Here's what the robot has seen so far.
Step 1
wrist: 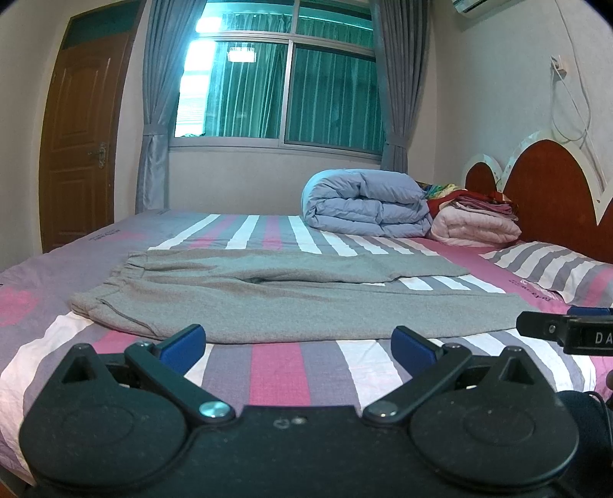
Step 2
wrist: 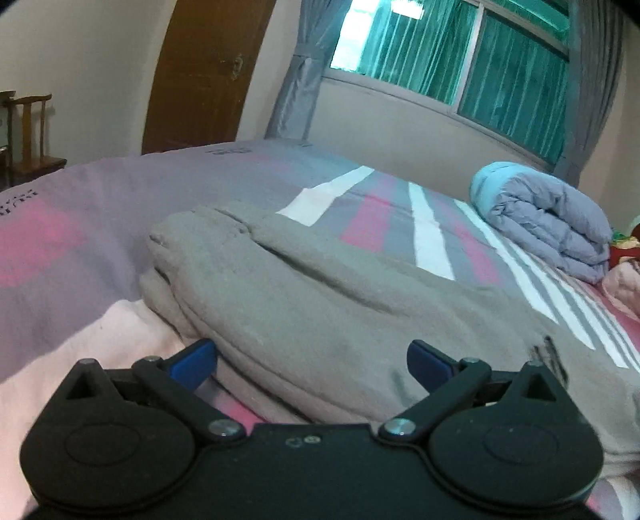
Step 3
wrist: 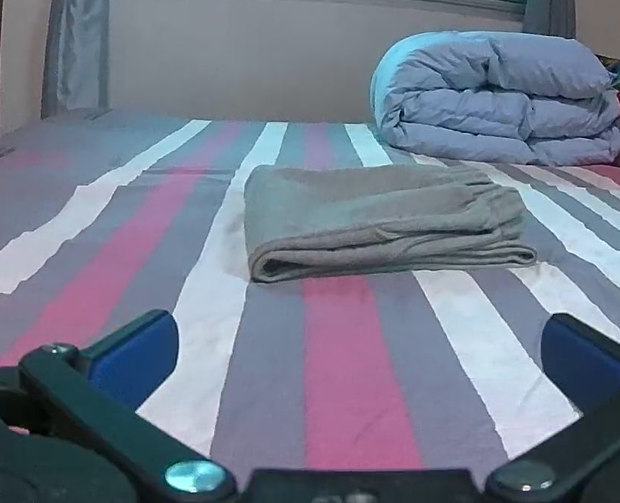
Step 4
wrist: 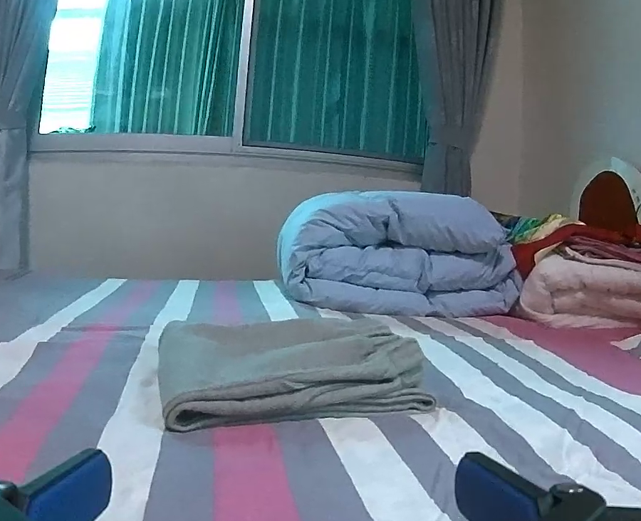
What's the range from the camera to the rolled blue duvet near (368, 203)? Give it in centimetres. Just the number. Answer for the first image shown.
109.1
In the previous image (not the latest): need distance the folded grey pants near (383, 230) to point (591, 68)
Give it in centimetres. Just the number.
78.3
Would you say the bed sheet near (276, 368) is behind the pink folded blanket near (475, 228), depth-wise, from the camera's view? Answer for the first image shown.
No.
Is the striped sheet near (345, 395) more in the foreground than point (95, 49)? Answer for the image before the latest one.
Yes.
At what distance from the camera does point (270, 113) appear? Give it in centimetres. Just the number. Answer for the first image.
183.7
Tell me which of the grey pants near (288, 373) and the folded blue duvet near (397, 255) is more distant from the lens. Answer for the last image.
folded blue duvet
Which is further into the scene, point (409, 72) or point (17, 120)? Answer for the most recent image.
point (409, 72)
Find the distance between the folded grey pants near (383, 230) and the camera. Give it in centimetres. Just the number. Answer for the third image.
50.4
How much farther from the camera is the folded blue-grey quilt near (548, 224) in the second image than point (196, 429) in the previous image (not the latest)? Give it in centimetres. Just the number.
42.0
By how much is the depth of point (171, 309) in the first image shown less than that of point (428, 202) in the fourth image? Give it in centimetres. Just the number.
78.3
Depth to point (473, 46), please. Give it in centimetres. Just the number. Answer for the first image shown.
127.2
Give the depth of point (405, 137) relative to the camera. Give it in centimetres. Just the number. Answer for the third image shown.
105.5
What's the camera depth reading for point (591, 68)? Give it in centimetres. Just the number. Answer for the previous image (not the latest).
99.3
